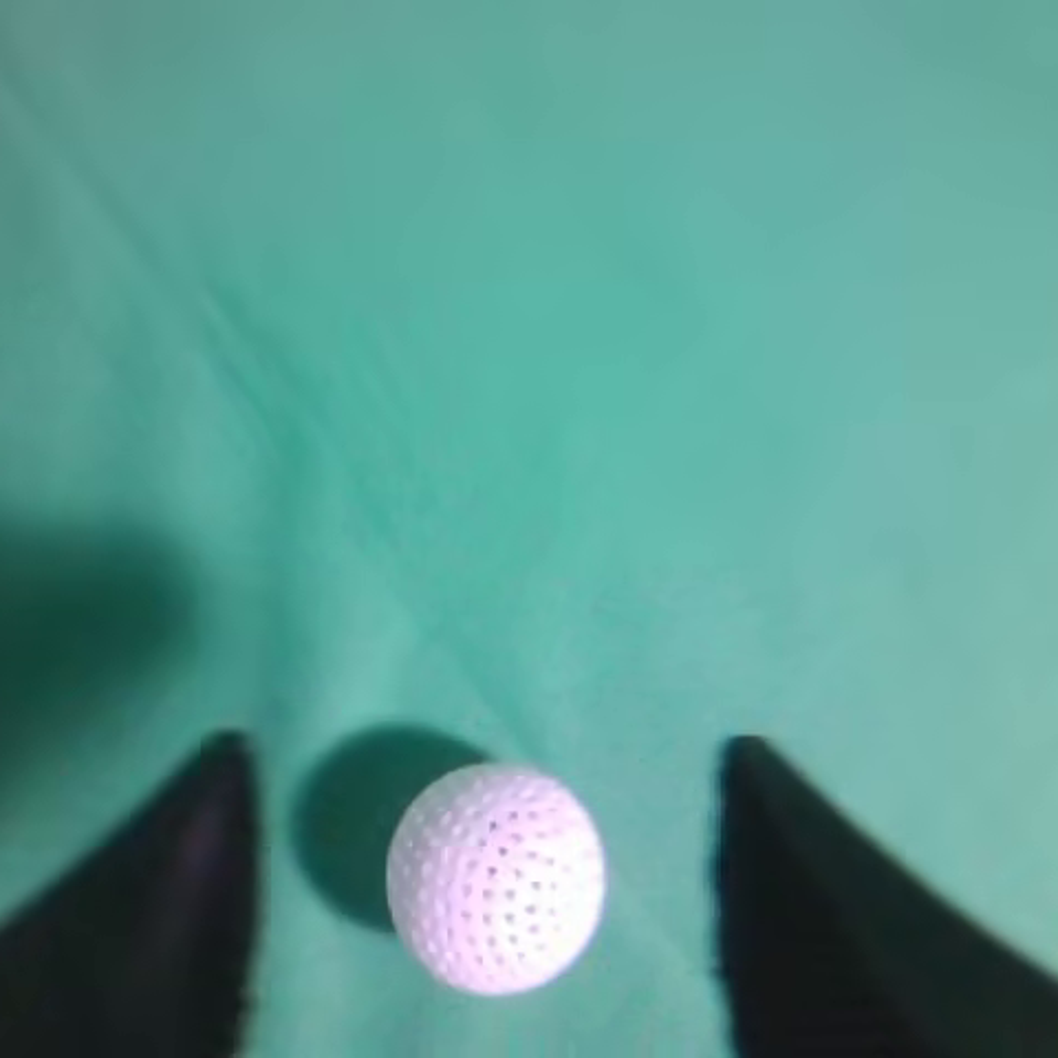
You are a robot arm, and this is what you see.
How much is the width of the small dimpled white golf ball @ (499, 880)?
Options: 0.08 m | 0.04 m | 0.16 m | 0.31 m
0.04 m
What's the depth of the small dimpled white golf ball @ (499, 880) in this frame?
Options: 0.37 m | 0.65 m | 0.21 m | 0.12 m
0.21 m
